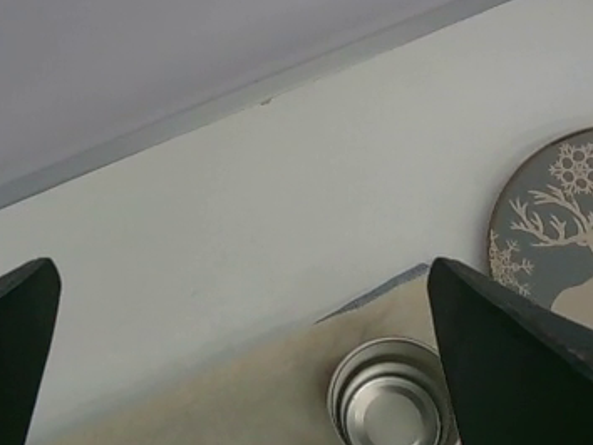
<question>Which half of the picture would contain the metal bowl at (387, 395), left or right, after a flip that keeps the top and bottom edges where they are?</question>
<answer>left</answer>
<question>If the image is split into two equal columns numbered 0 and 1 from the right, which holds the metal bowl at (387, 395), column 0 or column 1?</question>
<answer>column 0</answer>
